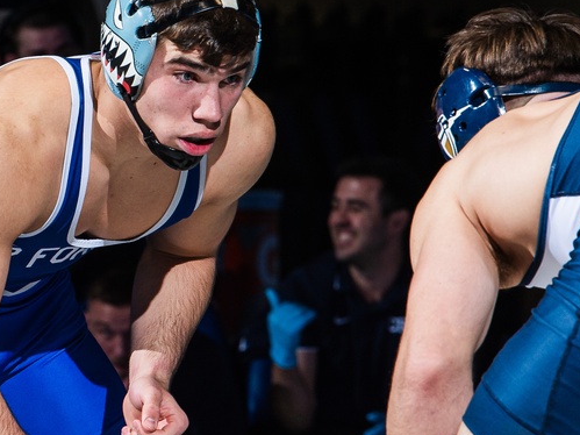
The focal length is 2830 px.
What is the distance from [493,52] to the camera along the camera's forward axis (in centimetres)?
524

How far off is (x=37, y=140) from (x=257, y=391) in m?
4.40

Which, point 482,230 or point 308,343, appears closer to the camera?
point 482,230

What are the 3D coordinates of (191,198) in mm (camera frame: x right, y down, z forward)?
(-194, -38, 5558)

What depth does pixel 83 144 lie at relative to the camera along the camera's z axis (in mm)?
5037

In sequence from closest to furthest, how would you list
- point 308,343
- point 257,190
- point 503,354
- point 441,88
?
1. point 503,354
2. point 441,88
3. point 308,343
4. point 257,190

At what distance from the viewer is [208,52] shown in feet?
16.1

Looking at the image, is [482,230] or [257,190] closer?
[482,230]

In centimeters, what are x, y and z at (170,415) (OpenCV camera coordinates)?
(-22, 37, 529)

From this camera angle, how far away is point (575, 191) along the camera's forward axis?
4388mm

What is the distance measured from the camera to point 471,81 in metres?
5.19

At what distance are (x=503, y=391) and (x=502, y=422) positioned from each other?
0.05 m

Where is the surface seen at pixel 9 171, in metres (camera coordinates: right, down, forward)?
(-0.47, -0.08, 4.73)

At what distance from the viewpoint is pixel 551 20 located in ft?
17.6

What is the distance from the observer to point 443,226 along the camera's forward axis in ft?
15.1

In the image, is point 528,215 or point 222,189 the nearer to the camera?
point 528,215

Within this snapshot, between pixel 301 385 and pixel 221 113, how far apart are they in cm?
410

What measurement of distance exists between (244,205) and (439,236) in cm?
717

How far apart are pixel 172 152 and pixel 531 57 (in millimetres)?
689

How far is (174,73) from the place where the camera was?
16.3 feet

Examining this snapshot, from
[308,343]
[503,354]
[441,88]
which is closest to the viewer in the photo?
[503,354]

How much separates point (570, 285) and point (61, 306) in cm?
182

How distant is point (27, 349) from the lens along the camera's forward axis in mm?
5720
